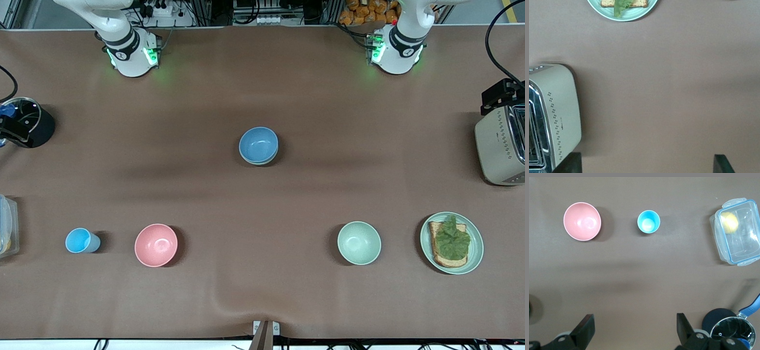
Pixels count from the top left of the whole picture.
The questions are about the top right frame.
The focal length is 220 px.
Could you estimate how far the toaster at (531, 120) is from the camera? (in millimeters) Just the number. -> 496
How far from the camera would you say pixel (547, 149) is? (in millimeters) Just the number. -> 508
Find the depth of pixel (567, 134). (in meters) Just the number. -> 0.575
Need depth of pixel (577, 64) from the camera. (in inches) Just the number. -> 24.9
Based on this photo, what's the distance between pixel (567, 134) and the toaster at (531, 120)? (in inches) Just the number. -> 4.1
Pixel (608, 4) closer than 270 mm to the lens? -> nope
